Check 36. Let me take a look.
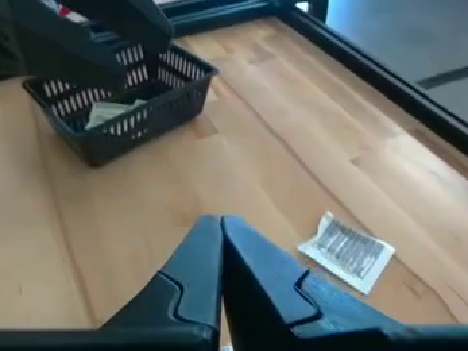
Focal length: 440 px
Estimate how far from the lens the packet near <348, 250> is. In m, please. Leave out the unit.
0.321
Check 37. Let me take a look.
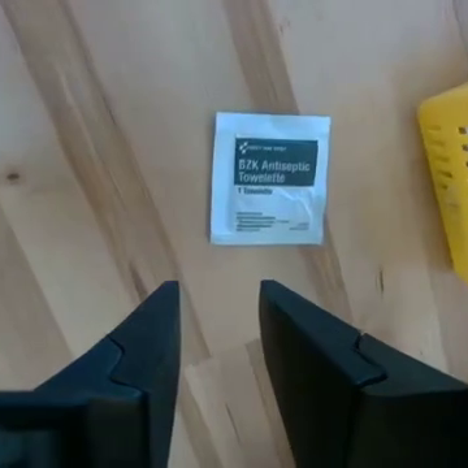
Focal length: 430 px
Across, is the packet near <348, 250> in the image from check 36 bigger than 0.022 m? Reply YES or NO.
YES.
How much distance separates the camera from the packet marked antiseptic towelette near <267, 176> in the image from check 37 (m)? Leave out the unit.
0.185
